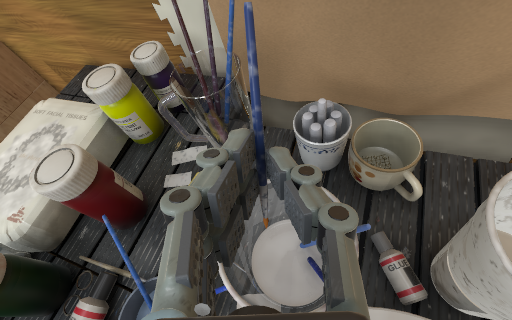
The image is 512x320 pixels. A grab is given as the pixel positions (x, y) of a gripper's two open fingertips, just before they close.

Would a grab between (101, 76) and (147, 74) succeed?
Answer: No

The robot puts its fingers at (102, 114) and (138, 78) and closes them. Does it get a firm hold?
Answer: Yes

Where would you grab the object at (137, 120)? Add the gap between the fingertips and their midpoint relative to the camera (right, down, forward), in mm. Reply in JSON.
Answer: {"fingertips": [[91, 110], [138, 77]], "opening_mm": 84, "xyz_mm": [-210, -100, 385]}

